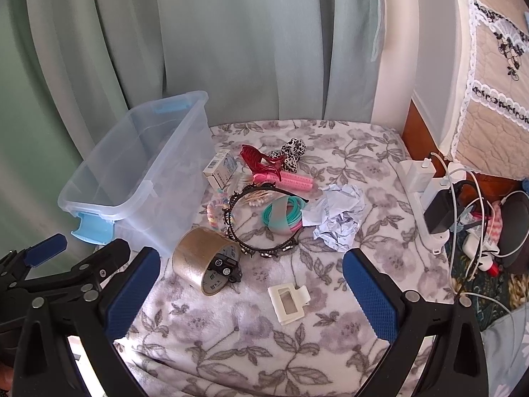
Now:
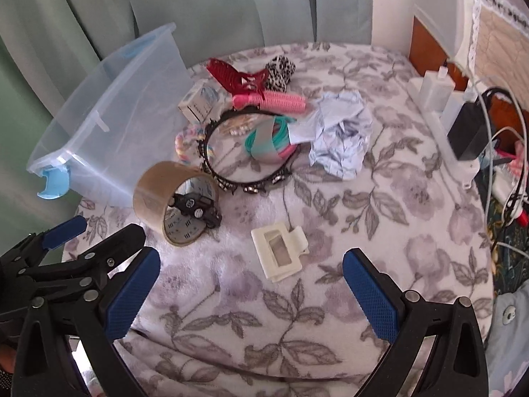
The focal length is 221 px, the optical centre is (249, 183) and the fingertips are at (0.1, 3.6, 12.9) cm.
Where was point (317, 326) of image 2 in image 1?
[314, 356]
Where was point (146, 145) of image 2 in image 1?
[171, 200]
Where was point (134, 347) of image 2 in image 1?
[160, 374]
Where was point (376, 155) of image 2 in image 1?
[364, 231]
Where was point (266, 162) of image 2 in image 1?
[279, 233]
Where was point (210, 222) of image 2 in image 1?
[234, 278]
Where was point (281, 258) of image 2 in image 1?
[288, 308]
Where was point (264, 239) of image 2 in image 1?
[278, 294]
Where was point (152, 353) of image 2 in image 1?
[179, 378]
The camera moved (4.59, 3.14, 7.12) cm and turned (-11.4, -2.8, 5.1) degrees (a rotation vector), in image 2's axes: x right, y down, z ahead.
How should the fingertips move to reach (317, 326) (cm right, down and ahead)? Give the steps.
In image 1: (314, 356)
Lens distortion: too large to triangulate
Estimated depth ≈ 16.7 cm
Right of the camera ≈ 6.3 cm
Down from the camera ≈ 13.3 cm
From the fingertips = (right, down, depth) - fingertips = (6.3, 13.3, 16.7) - (0.1, 3.6, 12.9) = (6.2, 9.7, 3.8) cm
Would closing now pinch that exact spot? no
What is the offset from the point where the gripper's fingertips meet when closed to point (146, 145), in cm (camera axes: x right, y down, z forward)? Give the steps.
In image 1: (171, 200)
Lens distortion: too large to triangulate
Estimated depth ≈ 28.1 cm
Right of the camera ≈ -14.3 cm
Down from the camera ≈ -5.3 cm
From the fingertips = (right, down, depth) - fingertips = (-14.3, -5.3, 28.1) - (0.1, 3.6, 12.9) = (-14.4, -8.9, 15.2) cm
Would closing now pinch that exact spot? no
